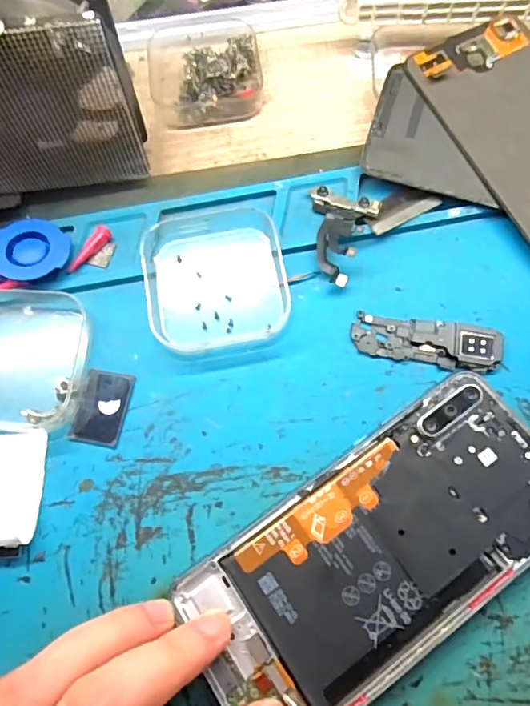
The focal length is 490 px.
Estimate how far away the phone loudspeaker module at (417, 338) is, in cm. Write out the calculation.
Edge pixels: (350, 333), (503, 351)
True size ≈ 6.9 cm
Size in pixels = sqrt((503 - 350)^2 + (351 - 333)^2) = 154 px
Depth = focal length * true size / size in pixels = 490 * 6.9 / 154 = 22.0 cm
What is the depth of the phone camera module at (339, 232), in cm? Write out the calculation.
Edge pixels: (342, 196), (342, 288)
True size ≈ 4.4 cm
Size in pixels = 288 - 196 = 92 px
Depth = focal length * true size / size in pixels = 490 * 4.4 / 92 = 23.4 cm
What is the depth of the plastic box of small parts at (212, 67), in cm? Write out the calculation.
Edge pixels: (147, 72), (262, 72)
True size ≈ 6.4 cm
Size in pixels = 262 - 147 = 115 px
Depth = focal length * true size / size in pixels = 490 * 6.4 / 115 = 27.3 cm
